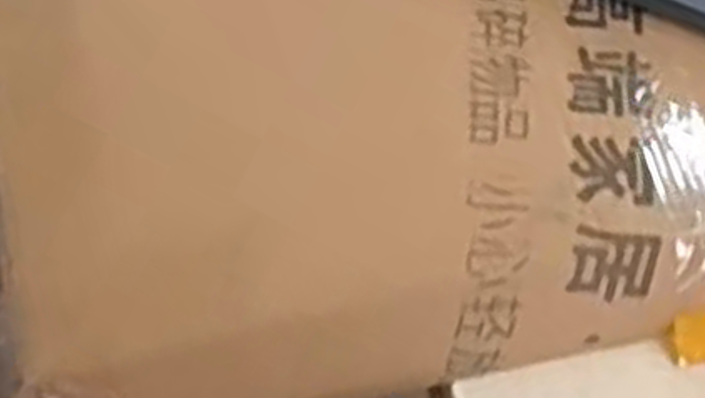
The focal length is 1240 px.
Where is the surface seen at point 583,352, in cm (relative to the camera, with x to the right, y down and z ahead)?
(12.8, 8.5, 68.8)

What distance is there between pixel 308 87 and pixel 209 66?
2.19 inches

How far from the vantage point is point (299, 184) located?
66.9cm

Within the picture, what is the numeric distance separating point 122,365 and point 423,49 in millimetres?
238

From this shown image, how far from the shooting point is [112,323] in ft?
2.088

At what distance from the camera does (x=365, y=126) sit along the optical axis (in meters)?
0.690

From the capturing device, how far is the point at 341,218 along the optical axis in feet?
2.186

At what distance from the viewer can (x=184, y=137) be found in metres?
0.676

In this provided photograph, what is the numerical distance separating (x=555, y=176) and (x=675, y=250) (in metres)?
0.078

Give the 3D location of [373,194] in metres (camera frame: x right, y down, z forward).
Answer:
(0.012, -0.002, 0.672)

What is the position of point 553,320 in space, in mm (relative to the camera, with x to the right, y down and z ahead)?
(109, 66, 673)

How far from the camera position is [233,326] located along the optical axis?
25.59 inches

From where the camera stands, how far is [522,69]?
0.712m

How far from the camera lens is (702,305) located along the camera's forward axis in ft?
2.252

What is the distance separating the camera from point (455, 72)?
70.8 cm

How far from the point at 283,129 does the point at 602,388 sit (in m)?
0.231

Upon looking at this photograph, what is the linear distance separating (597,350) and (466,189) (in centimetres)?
11.7

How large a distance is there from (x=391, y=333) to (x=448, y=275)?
0.139ft
